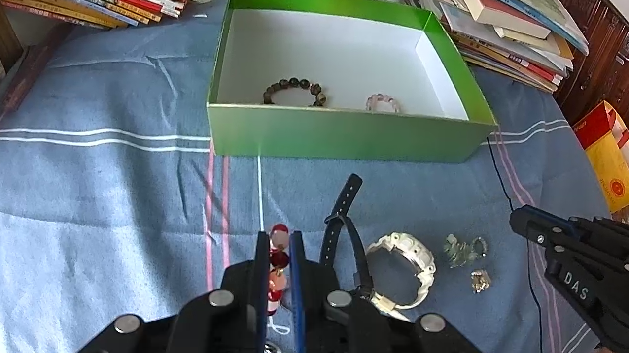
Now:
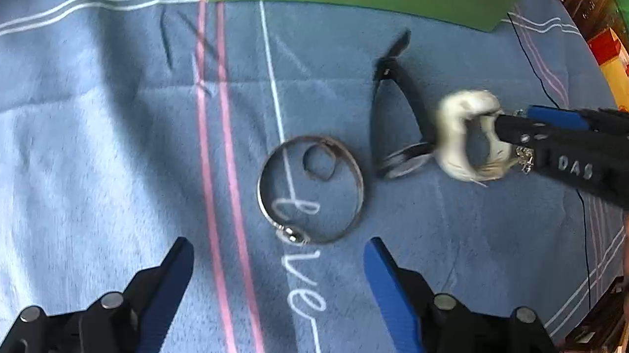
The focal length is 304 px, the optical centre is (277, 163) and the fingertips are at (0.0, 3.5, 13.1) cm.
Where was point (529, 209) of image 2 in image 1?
[478, 321]
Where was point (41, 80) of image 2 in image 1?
[80, 201]
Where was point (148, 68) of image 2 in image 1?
[168, 213]
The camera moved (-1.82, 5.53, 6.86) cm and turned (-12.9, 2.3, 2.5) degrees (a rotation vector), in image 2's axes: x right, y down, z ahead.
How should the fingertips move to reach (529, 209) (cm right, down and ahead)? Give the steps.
In image 1: (478, 321)
Lens distortion: too large to triangulate
Depth ≈ 17.8 cm
Right of the camera ≈ 20.2 cm
Down from the camera ≈ 3.7 cm
From the fingertips = (right, down, depth) - fingertips = (20.2, 3.7, 17.8) - (0.0, 3.5, 13.1) = (20.2, 0.2, 4.7) cm
If I closed now, would that point be between the fingertips? no
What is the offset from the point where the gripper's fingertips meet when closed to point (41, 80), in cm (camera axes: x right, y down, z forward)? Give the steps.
In image 1: (80, 201)
Lens distortion: too large to triangulate
Depth ≈ 17.4 cm
Right of the camera ≈ -18.1 cm
Down from the camera ≈ -6.4 cm
From the fingertips = (right, down, depth) - fingertips = (-18.1, -6.4, 17.4) - (0.0, 3.5, 13.1) = (-18.1, -9.9, 4.3) cm
If I closed now, would that point be between the fingertips? no
